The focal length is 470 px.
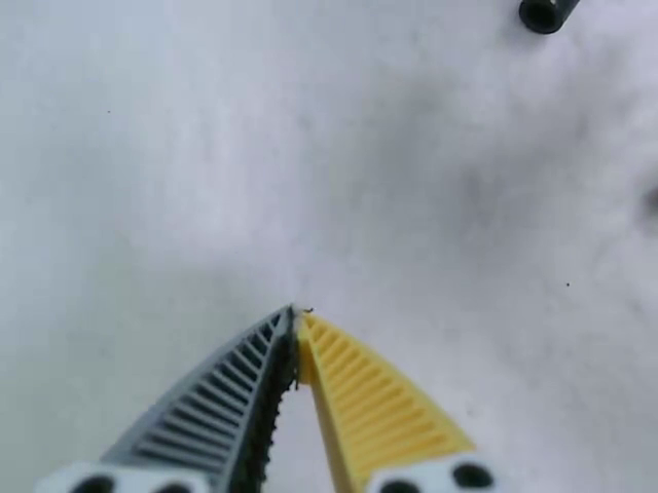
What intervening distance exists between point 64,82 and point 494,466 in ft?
0.65

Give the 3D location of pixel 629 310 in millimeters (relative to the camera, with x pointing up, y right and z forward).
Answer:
(-23, 104, 157)

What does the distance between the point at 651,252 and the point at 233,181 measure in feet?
0.48

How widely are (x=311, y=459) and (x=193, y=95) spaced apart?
0.459 feet

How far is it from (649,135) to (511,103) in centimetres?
4.8

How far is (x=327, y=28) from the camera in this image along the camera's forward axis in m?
0.18

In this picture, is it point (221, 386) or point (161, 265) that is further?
point (161, 265)

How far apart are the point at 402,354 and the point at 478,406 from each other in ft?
0.10

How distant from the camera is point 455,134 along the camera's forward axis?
0.17 m

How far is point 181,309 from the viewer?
0.17 metres

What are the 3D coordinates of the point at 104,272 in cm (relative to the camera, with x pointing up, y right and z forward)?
(-1.2, -8.1, 17.6)

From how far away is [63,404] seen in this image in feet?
0.56

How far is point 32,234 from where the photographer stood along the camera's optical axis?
180mm

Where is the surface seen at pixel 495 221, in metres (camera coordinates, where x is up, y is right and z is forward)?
(0.007, 0.062, 0.164)

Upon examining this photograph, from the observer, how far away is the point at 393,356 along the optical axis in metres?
0.16

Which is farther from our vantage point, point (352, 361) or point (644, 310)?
point (644, 310)

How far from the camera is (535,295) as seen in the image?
160 mm

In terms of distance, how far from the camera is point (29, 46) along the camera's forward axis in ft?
0.62

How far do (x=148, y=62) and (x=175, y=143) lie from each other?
3.5 centimetres

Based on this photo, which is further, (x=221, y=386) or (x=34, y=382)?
(x=34, y=382)

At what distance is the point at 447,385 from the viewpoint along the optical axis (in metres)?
0.16
